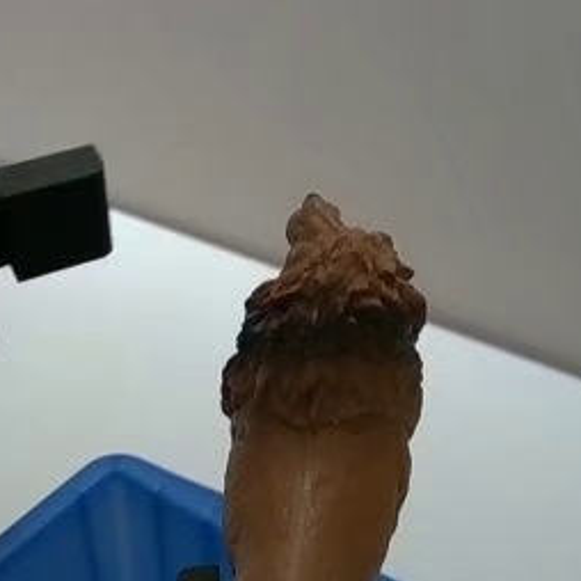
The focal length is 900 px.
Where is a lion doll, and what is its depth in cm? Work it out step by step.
Location: (316, 479)
Opposite edges: (224, 474), (403, 503)
Size in the image = sqrt((403 - 224)**2 + (503 - 474)**2) = 181 px
True size ~ 3.1 cm
Distance from the camera = focal length * true size / size in the image = 900 * 3.1 / 181 = 15.4 cm
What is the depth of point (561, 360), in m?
0.513
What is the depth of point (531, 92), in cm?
45.1
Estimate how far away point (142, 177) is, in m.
0.644
